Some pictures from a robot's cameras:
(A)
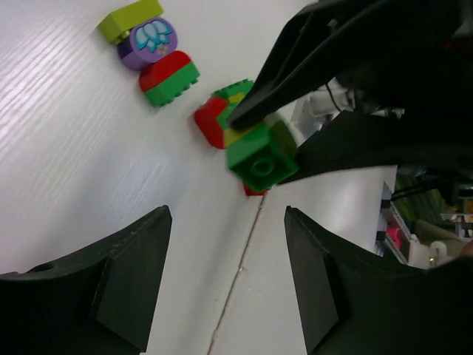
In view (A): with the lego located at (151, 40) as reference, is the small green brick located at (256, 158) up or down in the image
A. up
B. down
B. down
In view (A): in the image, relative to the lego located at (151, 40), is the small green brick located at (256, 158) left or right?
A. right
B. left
A. right
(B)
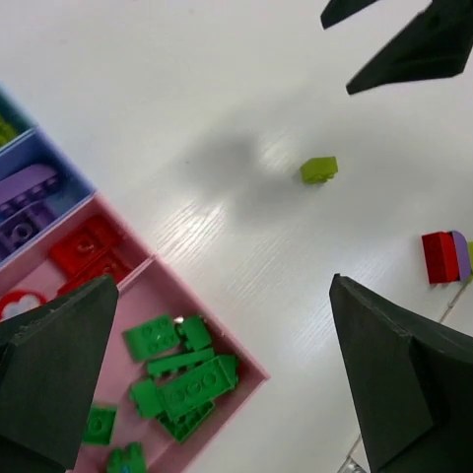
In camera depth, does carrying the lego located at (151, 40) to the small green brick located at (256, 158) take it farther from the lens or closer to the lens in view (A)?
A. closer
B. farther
A. closer
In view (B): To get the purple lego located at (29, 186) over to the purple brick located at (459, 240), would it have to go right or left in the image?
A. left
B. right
B. right
